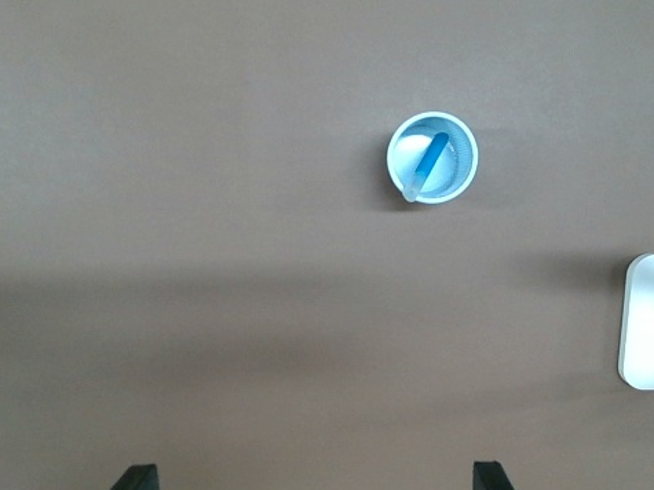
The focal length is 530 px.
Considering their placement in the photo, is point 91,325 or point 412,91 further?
point 91,325

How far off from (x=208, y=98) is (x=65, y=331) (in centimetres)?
34.3

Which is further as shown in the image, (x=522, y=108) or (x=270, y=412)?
(x=270, y=412)

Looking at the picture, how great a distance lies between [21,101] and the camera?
0.652 meters

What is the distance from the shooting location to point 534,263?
2.081 feet

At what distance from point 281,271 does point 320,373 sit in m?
0.138

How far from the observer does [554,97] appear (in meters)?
0.611

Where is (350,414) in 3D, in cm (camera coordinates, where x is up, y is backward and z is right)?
(-21.8, -67.0, 3.0)

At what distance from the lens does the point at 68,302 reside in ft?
2.220

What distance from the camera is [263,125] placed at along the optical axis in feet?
2.092

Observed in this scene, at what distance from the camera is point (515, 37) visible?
60.7cm

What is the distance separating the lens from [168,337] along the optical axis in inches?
26.52

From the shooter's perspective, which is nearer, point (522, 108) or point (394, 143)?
point (394, 143)

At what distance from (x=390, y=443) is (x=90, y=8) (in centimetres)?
63.5

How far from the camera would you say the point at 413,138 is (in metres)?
0.615

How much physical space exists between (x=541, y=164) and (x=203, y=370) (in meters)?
0.486

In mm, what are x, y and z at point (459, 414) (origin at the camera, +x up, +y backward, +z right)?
(-217, -661, 169)

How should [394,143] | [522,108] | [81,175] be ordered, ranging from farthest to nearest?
[81,175] > [522,108] > [394,143]

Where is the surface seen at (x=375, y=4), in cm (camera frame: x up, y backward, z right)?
(27.0, -61.4, 5.5)

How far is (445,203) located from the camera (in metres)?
0.634

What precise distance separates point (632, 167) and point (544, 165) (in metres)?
0.104

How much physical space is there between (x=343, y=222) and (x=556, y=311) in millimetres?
285

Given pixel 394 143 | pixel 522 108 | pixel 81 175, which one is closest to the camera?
pixel 394 143
